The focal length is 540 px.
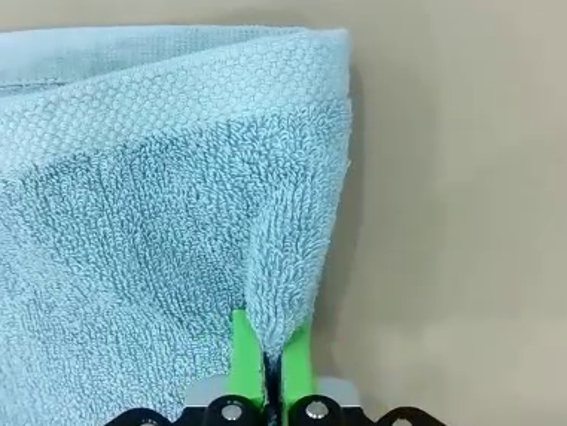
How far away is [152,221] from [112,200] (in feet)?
0.041

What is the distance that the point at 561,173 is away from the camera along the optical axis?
14.5 cm

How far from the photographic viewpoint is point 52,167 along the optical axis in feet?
0.460

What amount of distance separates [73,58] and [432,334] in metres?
0.142

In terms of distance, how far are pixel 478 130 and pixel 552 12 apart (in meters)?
0.042

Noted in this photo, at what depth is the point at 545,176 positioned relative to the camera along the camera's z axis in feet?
0.480

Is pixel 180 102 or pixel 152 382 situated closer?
pixel 180 102

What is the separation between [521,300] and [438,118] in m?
0.062

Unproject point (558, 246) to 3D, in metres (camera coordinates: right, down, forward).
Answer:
(0.084, 0.011, 0.150)

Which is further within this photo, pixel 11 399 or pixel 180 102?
pixel 11 399

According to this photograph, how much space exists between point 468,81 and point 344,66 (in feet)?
0.135

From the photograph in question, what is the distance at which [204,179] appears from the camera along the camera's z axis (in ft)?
0.449

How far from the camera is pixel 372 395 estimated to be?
0.557 ft

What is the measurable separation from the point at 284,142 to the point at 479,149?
0.195 ft

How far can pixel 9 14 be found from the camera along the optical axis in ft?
0.523

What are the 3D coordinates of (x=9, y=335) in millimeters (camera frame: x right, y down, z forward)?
(-91, 42, 161)

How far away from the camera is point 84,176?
0.141 metres

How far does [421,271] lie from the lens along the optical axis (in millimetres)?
158

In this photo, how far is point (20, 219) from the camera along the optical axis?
0.148 m

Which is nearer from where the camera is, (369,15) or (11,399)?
(369,15)

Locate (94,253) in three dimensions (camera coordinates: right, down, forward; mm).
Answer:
(-54, 12, 149)
